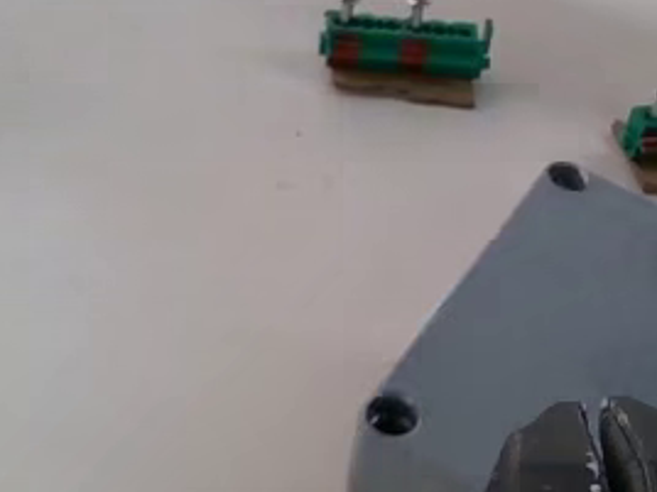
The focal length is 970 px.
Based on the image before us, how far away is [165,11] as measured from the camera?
296 millimetres

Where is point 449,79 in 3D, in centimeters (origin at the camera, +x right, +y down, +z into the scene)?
(3.6, -4.8, 28.3)

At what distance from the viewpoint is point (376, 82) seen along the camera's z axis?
0.913 ft

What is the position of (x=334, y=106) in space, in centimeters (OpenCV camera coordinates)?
(0.3, -3.8, 27.4)

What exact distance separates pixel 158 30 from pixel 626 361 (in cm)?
18.6

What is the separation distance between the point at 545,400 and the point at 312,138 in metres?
0.14

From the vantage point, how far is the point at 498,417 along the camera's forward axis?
14.0cm

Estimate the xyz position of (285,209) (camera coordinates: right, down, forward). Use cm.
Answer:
(-1.0, -0.9, 24.4)

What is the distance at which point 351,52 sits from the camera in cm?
27.7

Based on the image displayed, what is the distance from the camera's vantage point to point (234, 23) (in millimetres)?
296

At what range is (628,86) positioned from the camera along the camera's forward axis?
29.1 centimetres

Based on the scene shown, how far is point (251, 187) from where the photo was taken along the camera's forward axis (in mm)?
248

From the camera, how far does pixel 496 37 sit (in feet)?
0.99

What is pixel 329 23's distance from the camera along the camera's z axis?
0.901 ft

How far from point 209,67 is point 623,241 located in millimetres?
148

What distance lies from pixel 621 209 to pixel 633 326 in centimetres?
2.9

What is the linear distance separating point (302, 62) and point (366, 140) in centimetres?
3.5
